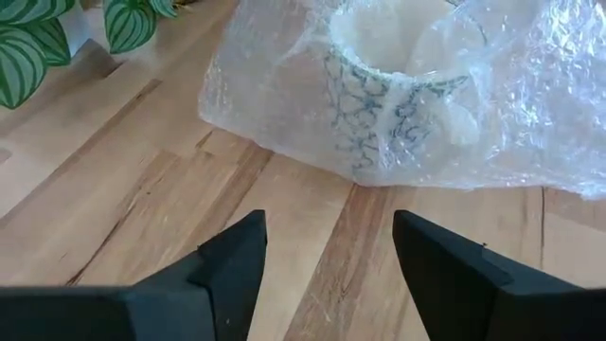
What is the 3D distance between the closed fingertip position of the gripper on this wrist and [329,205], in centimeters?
11.5

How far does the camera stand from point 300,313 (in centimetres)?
18.5

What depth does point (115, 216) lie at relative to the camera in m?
0.220

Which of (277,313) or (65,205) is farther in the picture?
(65,205)

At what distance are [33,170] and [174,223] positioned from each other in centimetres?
13.1

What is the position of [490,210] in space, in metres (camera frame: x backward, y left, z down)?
(-0.221, -0.134, 0.027)

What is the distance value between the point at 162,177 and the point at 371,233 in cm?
16.4

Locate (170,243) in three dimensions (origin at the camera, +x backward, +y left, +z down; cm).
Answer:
(-20.8, 9.2, 4.8)

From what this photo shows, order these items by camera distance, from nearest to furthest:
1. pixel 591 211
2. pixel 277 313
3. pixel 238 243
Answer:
pixel 238 243, pixel 277 313, pixel 591 211

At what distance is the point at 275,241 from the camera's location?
21.0 cm

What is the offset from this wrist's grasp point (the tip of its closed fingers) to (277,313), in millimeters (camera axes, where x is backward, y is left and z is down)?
(-75, 27, 66)

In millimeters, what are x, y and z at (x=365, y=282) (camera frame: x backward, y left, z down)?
(-195, -38, 70)

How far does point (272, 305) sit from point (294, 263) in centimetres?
2.9

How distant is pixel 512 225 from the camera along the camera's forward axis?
215mm

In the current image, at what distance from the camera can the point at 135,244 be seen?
0.682 ft

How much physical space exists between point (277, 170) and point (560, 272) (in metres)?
0.203

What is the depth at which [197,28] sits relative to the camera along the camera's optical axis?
1.130 ft

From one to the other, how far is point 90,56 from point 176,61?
9.2 centimetres

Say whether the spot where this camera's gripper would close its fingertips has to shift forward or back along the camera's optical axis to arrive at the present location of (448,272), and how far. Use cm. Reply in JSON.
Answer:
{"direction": "back", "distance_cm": 3.6}

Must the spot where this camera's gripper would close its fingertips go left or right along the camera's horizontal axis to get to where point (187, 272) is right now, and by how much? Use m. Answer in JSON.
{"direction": "left", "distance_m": 0.035}

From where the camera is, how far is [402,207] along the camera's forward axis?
0.733ft

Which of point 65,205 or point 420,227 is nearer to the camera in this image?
point 420,227

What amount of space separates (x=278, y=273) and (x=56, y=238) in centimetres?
15.7

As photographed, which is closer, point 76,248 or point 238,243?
point 238,243

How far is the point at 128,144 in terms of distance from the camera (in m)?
0.256

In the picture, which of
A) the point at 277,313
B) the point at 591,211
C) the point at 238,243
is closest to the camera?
the point at 238,243

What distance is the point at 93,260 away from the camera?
0.202 m
